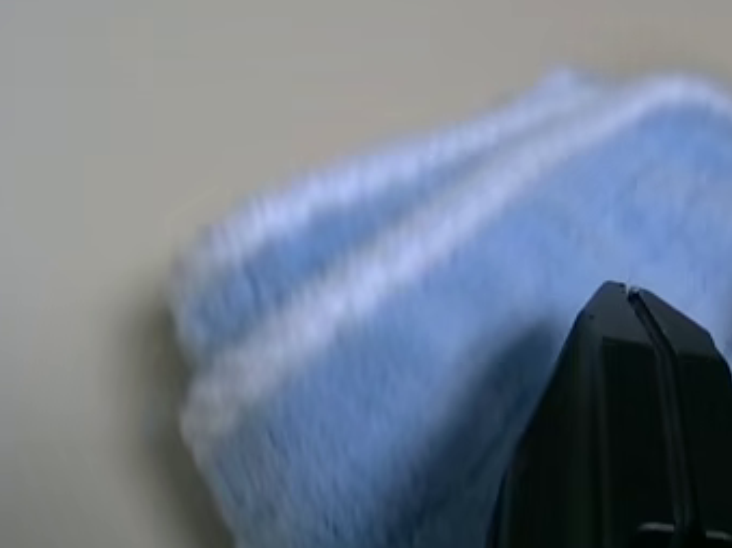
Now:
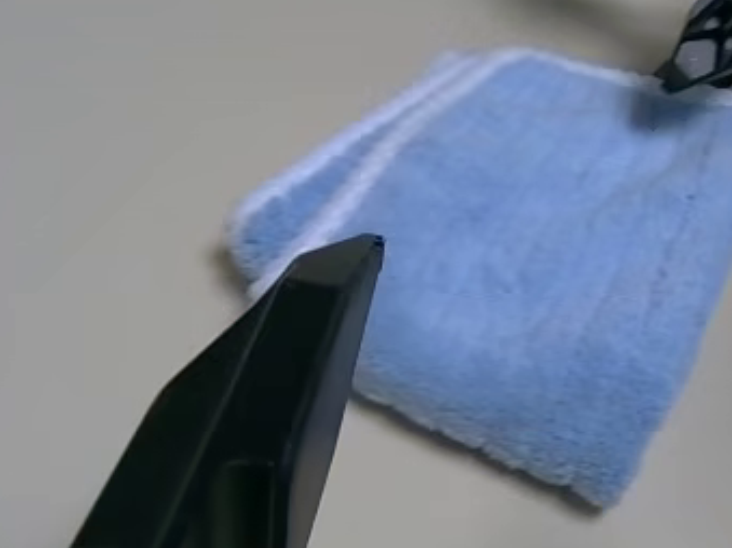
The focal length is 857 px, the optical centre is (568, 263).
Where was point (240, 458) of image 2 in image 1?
on the gripper
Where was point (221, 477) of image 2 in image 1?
on the gripper
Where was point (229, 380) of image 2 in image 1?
on the gripper
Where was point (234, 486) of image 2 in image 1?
on the gripper
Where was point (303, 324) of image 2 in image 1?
on the gripper
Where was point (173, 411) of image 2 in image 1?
on the gripper
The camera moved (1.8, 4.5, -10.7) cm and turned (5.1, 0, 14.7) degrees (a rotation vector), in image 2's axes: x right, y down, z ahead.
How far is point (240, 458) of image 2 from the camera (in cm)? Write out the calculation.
Same point in image 1: it moves with the camera, so can't triangulate
Depth by eye ≈ 7.9 cm
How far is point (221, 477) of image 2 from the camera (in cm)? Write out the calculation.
Same point in image 1: it moves with the camera, so can't triangulate
Depth by eye ≈ 7.7 cm
